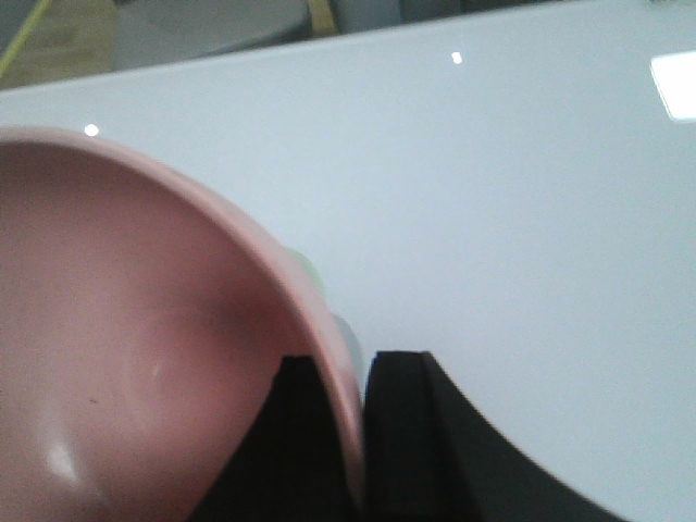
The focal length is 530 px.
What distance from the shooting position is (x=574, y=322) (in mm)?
369

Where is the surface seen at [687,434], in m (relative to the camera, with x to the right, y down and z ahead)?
(0.203, 0.110, 0.319)

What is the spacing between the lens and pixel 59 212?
0.427ft

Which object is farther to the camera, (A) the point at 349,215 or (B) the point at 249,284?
(A) the point at 349,215

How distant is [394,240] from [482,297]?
85mm

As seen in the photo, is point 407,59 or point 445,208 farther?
point 407,59

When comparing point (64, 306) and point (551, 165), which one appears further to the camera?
point (551, 165)

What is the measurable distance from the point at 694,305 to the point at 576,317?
75 mm

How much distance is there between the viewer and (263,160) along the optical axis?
0.510m

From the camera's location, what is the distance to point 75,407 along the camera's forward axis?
5.95 inches

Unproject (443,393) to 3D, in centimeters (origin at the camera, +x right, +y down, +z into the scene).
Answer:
(1.7, 2.6, 9.5)

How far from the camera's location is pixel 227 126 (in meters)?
0.548

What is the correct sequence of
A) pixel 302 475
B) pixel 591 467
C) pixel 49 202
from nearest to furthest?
pixel 302 475 < pixel 49 202 < pixel 591 467

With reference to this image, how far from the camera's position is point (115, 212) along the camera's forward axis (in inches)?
5.20

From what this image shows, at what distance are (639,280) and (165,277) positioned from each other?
344 mm

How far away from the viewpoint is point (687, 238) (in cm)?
38.6

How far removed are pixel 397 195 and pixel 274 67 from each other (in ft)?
0.770

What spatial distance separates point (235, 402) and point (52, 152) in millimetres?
81

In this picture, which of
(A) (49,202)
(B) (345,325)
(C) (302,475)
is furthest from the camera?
(B) (345,325)

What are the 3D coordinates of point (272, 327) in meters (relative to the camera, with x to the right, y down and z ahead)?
(-0.020, 0.022, 0.146)

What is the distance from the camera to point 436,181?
45.9cm

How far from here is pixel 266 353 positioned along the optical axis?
15.0 cm

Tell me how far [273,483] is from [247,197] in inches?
16.76
